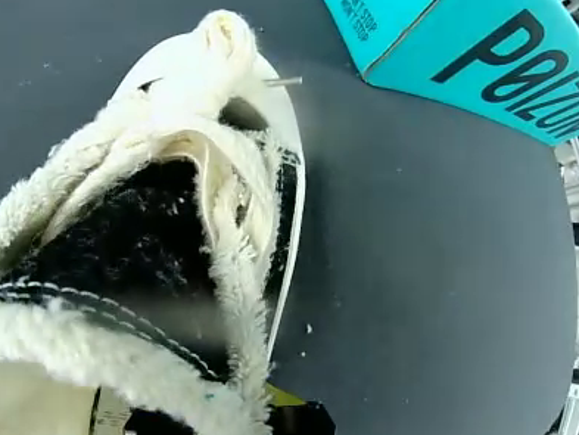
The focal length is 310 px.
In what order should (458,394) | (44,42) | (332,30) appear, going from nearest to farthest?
(44,42) < (458,394) < (332,30)

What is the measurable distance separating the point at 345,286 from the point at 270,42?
6.50 inches

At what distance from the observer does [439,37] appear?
0.16m

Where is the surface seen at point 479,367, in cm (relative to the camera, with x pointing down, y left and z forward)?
(11.1, -16.2, 19.8)

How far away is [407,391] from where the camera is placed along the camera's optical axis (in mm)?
169

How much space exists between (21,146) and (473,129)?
34.8 centimetres

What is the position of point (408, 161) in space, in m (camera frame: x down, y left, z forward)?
(-0.041, -0.084, 0.205)

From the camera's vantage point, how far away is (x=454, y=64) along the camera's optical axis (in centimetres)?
18.2

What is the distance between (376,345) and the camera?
16.7cm

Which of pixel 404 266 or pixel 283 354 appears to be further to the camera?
pixel 404 266

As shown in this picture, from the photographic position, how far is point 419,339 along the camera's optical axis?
0.18 m

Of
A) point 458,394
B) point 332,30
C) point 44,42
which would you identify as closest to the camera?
point 44,42

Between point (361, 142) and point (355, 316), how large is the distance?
10.6 cm

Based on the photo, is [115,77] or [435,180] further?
[435,180]

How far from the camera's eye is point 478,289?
209 mm

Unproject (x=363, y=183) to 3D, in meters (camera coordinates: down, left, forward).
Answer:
(-0.021, -0.045, 0.186)

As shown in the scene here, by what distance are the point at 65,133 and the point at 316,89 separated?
0.502ft

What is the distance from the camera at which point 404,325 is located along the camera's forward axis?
17.6 cm

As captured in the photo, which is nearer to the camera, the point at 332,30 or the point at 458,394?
the point at 458,394

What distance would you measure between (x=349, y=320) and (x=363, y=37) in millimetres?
187

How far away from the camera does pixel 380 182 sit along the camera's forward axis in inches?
7.53

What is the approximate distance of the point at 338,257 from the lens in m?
0.17

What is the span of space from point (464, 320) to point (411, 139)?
5.36 inches
